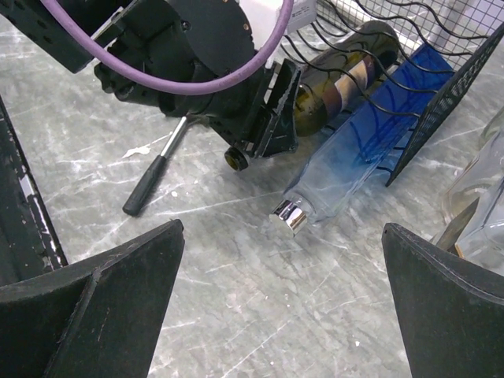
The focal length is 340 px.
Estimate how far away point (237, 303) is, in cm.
35.9
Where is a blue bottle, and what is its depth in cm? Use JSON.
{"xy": [340, 165], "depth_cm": 35.8}
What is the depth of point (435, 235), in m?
0.399
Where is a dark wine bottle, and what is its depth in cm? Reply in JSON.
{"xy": [328, 90], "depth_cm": 40.2}
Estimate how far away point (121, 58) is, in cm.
23.6
